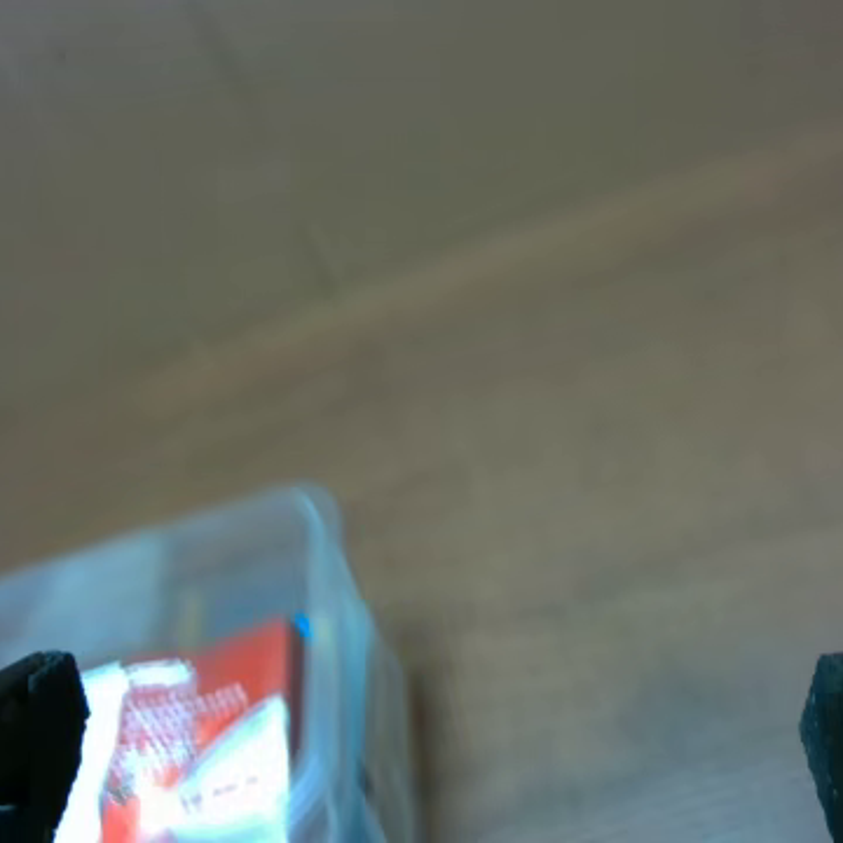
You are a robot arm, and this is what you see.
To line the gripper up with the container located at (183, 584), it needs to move 0.107 metres left.
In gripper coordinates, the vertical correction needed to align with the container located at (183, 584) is 0.126 metres down.
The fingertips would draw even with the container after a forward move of 0.190 metres.
